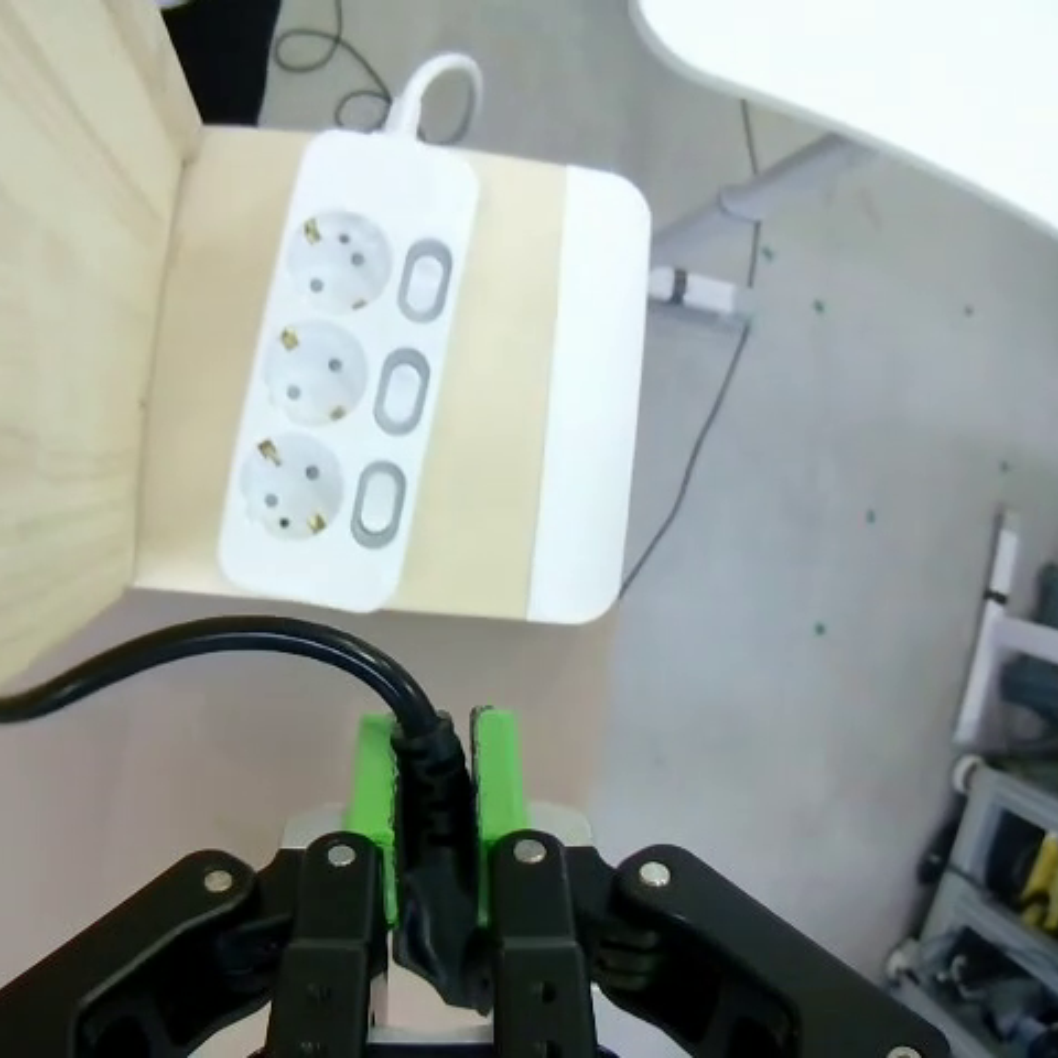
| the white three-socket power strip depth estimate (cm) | 28.8 |
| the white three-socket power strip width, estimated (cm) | 6.9 |
